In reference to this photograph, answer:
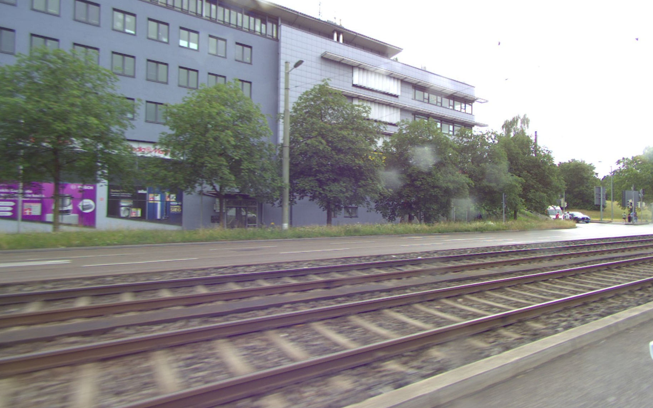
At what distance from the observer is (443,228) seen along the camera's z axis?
27.7m

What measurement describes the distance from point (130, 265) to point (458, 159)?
33.6 metres

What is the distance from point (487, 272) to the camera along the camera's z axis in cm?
827

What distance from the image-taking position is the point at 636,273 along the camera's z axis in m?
9.03

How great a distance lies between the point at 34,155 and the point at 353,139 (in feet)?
62.2

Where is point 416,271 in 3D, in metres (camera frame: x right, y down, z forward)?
(2.20, 1.58, 8.55)

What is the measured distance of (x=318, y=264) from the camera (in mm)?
8915

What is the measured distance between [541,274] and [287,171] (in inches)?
764

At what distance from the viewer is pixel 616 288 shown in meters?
7.05

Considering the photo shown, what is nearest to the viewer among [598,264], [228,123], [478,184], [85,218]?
[598,264]

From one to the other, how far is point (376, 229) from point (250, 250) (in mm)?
12751

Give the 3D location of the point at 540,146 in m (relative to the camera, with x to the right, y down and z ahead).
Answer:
(25.99, -6.73, 42.83)

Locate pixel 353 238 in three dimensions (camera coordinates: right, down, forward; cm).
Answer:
(143, 178, 1877)

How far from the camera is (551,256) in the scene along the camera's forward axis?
463 inches

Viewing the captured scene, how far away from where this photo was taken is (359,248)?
42.7 feet

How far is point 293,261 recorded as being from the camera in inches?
369

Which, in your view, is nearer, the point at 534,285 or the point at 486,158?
the point at 534,285

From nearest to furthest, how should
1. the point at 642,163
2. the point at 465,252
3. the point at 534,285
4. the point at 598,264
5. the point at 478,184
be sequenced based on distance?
the point at 534,285, the point at 598,264, the point at 465,252, the point at 478,184, the point at 642,163

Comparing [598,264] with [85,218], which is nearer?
[598,264]

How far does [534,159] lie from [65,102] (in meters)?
43.5

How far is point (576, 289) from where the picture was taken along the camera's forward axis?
7.13 m

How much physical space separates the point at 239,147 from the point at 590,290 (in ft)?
59.6

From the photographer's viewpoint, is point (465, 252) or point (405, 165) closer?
point (465, 252)
